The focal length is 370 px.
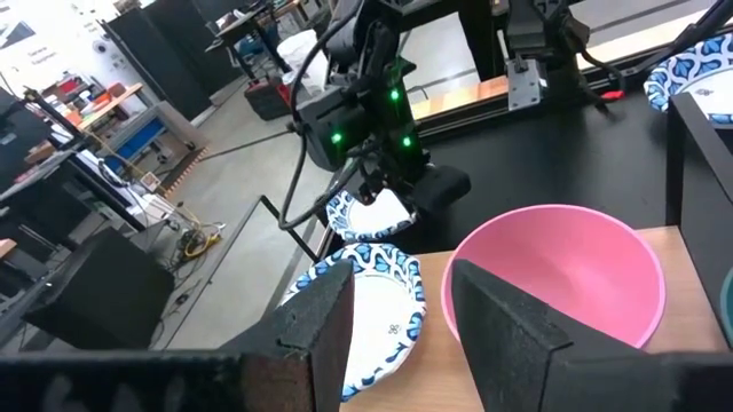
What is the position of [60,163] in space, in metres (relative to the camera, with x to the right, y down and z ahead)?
(-2.215, -0.333, 2.623)

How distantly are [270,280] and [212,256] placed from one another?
2.524 feet

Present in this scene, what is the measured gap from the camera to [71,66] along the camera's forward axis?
4543mm

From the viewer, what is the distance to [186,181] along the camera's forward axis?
14.065 ft

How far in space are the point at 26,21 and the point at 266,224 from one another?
423.5 centimetres

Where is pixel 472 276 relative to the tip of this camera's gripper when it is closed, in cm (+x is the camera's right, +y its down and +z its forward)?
(1.5, -0.3, -1.9)

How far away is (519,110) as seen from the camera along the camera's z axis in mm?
631

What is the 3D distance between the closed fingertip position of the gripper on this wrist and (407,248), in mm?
420

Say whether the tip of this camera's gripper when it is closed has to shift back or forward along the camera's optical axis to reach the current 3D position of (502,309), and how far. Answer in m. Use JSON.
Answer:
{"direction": "back", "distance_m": 0.036}

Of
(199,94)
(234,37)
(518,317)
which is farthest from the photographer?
(199,94)

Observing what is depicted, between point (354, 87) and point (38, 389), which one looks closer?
point (38, 389)

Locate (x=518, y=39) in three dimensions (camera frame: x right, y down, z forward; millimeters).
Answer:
(219, -251, 542)

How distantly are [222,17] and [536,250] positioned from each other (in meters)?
5.104

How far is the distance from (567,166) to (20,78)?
571.2 cm

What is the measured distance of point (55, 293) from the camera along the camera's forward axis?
6.606 feet

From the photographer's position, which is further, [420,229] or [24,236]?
[24,236]

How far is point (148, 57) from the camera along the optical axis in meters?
4.781

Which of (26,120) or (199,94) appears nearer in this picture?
(26,120)

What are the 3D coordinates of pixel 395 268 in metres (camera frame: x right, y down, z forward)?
(0.028, 0.063, 0.398)

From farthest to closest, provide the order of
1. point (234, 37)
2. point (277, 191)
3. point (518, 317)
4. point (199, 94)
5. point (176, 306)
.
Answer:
point (199, 94)
point (234, 37)
point (277, 191)
point (176, 306)
point (518, 317)

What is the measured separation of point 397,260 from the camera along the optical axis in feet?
1.285

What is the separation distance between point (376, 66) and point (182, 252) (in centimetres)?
297.0

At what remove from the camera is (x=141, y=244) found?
3100 mm

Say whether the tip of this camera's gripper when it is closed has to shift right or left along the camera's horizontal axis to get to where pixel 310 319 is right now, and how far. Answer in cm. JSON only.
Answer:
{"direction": "left", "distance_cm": 2.1}

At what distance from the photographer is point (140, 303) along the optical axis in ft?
7.826

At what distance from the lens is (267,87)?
13.687 ft

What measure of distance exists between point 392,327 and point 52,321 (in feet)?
8.149
